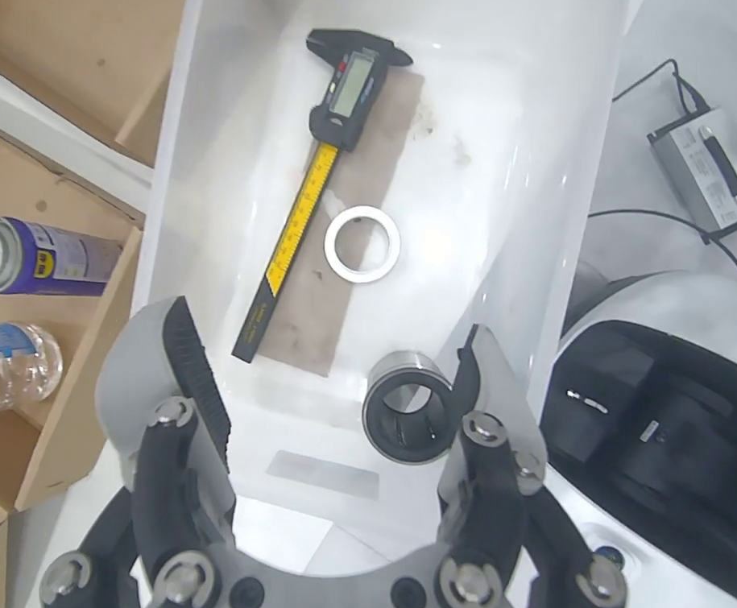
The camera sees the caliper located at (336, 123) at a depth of 253 mm.
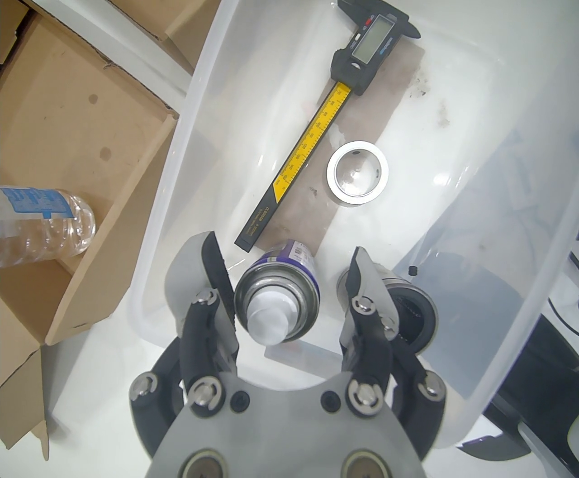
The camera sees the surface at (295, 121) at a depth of 185 mm.
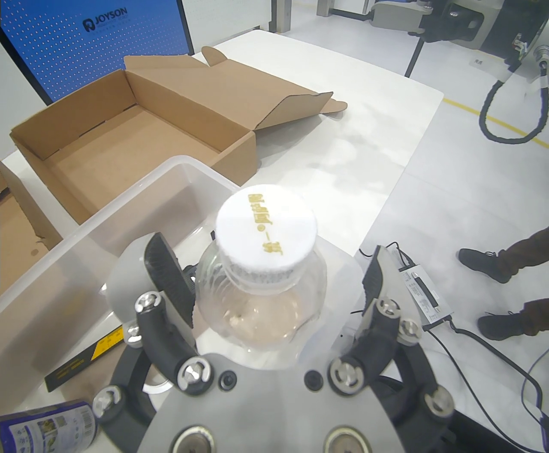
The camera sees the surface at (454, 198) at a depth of 1247 mm.
